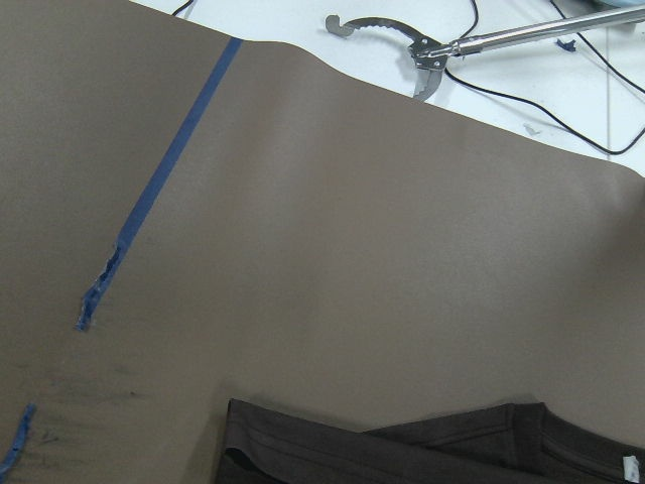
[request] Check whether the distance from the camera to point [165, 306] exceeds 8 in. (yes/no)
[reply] Yes.
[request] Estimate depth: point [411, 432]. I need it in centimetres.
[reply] 27.4 cm, roughly.
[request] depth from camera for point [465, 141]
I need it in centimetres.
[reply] 37.9 cm or so.
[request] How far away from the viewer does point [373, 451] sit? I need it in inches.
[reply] That's 10.5 in.
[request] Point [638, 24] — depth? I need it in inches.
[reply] 26.4 in or so.
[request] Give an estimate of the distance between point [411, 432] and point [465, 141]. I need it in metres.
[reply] 0.228 m
